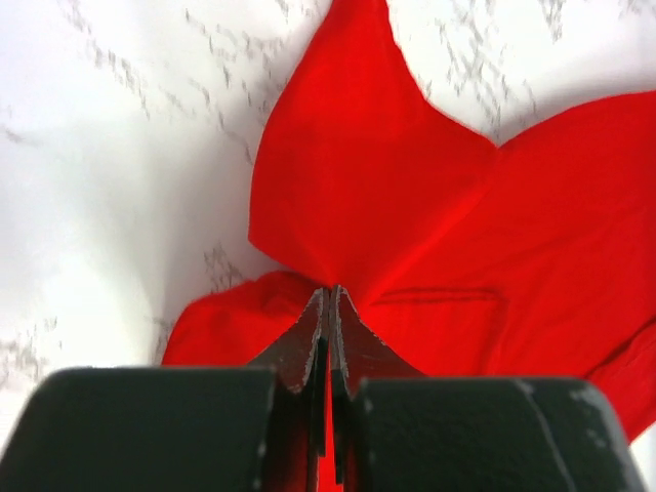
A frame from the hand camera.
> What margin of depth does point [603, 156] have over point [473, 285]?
Around 47 mm.
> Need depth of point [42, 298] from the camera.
Around 195 mm.
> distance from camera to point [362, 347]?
Around 91 mm.
